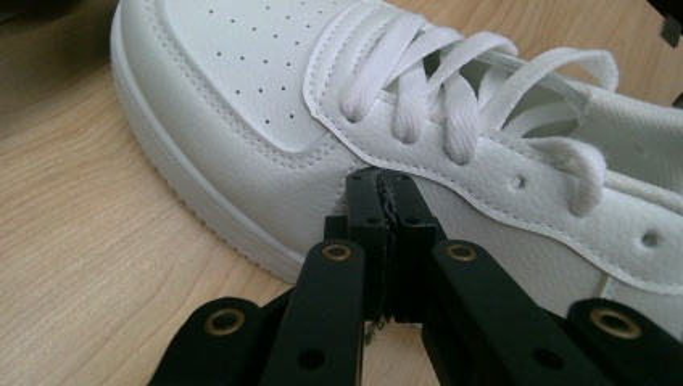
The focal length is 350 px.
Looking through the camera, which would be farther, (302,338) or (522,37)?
(522,37)

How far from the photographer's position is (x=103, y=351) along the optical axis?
11.6cm

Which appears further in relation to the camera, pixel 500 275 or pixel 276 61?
pixel 276 61

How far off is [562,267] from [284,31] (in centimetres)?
10.6

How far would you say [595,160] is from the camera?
0.287 feet

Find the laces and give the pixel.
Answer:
(450, 89)

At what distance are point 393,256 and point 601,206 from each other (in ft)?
0.18

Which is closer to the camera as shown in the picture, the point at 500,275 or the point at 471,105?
the point at 500,275

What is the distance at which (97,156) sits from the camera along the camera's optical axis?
5.31 inches

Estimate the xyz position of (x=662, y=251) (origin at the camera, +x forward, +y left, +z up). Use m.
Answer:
(0.084, -0.078, -0.014)

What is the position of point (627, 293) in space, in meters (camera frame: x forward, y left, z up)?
(0.085, -0.070, -0.025)

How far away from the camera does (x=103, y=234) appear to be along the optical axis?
127 millimetres

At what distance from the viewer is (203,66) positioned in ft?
0.34

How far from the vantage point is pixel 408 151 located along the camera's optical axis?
4.07 inches

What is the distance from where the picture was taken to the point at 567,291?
0.09 m

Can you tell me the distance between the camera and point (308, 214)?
4.25 inches

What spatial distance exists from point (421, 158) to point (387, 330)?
86 mm

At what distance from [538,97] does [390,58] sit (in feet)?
0.16
